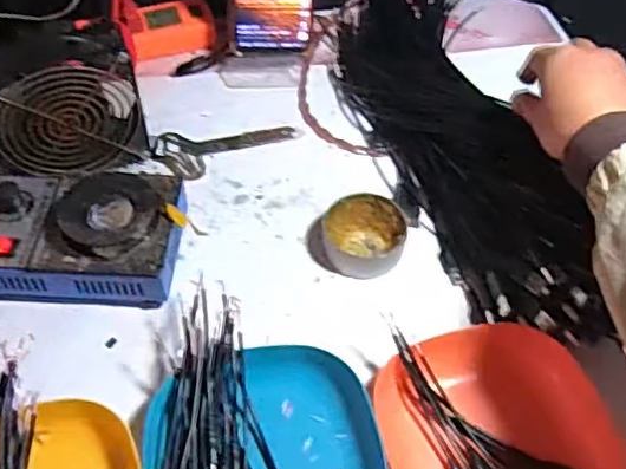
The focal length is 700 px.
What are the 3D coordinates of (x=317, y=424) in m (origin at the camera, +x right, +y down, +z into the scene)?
(0.002, 0.119, 0.457)

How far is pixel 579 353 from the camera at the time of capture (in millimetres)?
491

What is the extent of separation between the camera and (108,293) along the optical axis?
49.8cm

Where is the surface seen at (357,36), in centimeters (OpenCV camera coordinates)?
(4.4, -20.2, 69.9)

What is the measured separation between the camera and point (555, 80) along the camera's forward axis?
1.496 ft

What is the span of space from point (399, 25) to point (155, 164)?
262mm

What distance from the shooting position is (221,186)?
590 millimetres

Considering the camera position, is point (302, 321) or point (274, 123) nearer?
point (302, 321)

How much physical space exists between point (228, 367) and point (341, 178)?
20.7 centimetres

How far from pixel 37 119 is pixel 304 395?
0.965ft

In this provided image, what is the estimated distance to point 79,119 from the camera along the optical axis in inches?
21.77

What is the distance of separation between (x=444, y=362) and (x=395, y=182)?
0.173 meters

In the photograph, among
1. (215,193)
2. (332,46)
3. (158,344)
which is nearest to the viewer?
(158,344)

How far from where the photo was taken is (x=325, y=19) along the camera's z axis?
0.722m

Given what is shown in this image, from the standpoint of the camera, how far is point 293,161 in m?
0.609

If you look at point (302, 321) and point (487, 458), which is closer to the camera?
point (487, 458)

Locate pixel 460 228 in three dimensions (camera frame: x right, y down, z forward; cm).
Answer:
(11.3, -0.6, 54.6)

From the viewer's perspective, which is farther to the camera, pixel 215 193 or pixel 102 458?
pixel 215 193

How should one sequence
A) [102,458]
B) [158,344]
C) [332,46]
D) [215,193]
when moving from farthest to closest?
1. [332,46]
2. [215,193]
3. [158,344]
4. [102,458]

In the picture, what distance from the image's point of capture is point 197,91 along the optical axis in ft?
2.182

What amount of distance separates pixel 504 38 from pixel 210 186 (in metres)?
0.357

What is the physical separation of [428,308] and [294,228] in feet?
0.406

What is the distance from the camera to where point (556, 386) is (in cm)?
46.7
